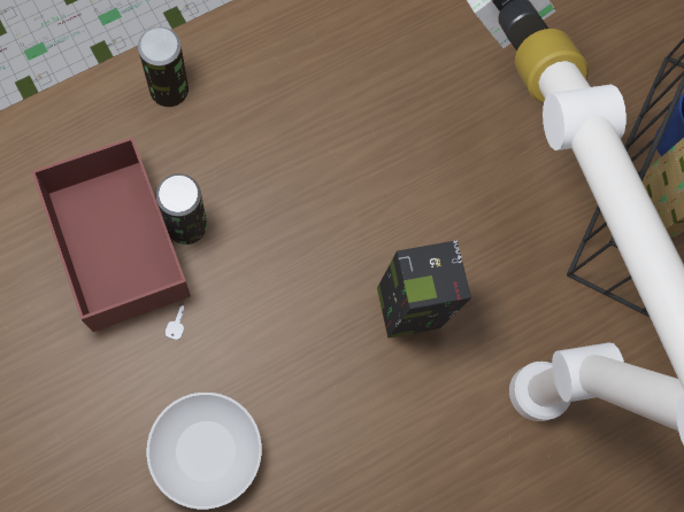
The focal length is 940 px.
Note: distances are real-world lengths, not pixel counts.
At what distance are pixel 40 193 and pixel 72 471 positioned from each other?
34.3cm

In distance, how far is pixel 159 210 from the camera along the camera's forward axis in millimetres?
1142

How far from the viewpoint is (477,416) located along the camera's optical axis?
1.195 metres

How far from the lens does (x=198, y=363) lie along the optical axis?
118.2cm

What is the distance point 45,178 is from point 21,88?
1013 mm

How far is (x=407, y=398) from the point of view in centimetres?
119.3

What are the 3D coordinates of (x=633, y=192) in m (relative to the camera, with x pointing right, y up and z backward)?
(0.256, 0.056, -0.834)

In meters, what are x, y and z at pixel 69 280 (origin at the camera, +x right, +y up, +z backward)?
(-0.327, -0.030, -1.111)

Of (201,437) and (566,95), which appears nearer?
(566,95)

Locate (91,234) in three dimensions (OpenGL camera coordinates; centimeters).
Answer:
(-32.7, 2.8, -121.0)

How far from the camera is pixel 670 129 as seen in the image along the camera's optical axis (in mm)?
1245

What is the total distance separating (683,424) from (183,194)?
60.8 centimetres

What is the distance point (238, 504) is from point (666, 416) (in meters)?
0.551

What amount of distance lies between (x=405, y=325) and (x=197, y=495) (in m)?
0.324

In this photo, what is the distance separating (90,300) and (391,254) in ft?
1.298

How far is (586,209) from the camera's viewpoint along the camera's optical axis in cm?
127.9

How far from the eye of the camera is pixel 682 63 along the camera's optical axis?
1340 mm

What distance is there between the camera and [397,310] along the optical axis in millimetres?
1110

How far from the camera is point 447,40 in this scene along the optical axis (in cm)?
132.8
